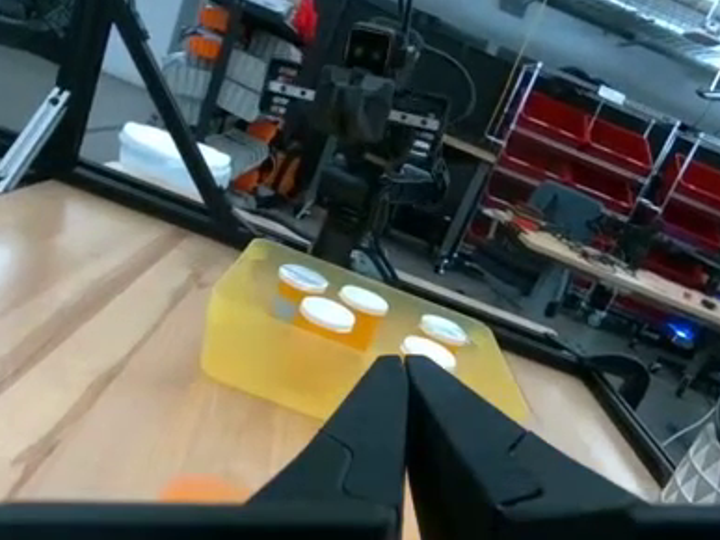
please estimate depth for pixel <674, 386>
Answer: Roughly 399.6 centimeters from the viewpoint.
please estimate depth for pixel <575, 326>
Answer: Roughly 399.8 centimeters from the viewpoint.
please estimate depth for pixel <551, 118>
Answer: Roughly 407.7 centimeters from the viewpoint.
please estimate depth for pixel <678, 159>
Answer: Roughly 428.2 centimeters from the viewpoint.
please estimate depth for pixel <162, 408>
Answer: Roughly 39.7 centimeters from the viewpoint.
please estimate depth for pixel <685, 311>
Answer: Roughly 267.3 centimeters from the viewpoint.
